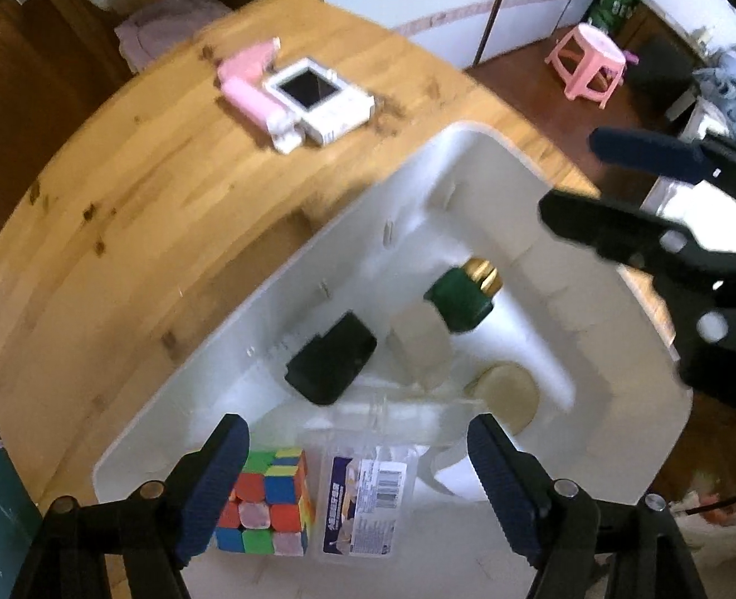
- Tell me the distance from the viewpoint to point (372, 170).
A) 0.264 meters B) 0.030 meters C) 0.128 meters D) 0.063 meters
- A)
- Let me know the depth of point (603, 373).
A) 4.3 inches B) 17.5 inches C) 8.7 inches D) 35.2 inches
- C)
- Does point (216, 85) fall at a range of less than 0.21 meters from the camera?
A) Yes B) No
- B)
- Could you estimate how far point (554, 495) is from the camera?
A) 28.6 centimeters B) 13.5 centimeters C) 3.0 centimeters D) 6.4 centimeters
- D)
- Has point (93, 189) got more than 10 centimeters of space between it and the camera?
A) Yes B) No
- A)
